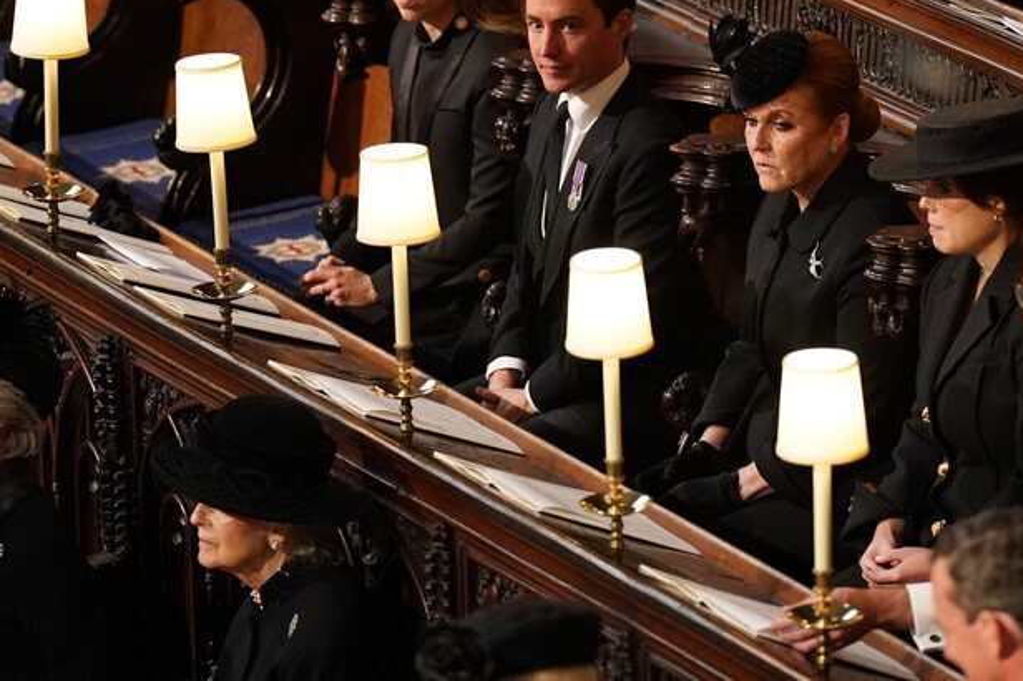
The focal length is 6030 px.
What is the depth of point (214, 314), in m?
11.203
